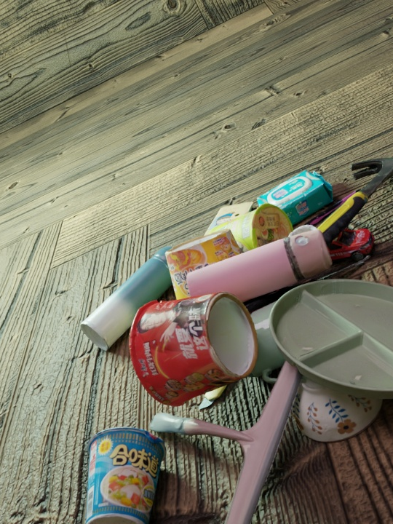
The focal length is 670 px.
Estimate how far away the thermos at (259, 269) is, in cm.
93.8
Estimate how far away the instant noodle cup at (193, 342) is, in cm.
82.5
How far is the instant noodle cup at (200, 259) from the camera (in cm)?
104.0
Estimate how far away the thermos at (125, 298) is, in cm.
117.6
